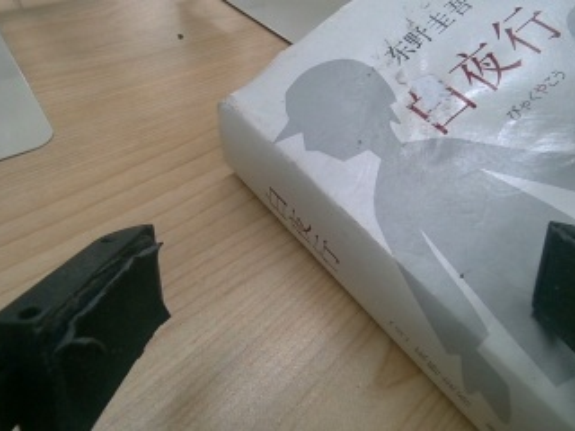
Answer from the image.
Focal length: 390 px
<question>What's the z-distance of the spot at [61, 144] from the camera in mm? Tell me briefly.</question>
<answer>About 181 mm from the camera.</answer>
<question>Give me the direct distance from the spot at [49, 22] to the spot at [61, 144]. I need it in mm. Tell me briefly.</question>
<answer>About 115 mm apart.</answer>
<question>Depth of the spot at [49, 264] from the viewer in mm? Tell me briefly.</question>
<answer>Somewhere near 144 mm.</answer>
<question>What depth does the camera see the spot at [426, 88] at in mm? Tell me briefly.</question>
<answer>Close to 136 mm.</answer>
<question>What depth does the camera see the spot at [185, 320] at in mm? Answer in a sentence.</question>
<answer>The depth is 134 mm.</answer>
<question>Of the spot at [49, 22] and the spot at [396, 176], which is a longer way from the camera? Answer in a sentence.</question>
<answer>I'd go with the spot at [49, 22].</answer>
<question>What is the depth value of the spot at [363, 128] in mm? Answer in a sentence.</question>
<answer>It's roughly 134 mm from the lens.</answer>
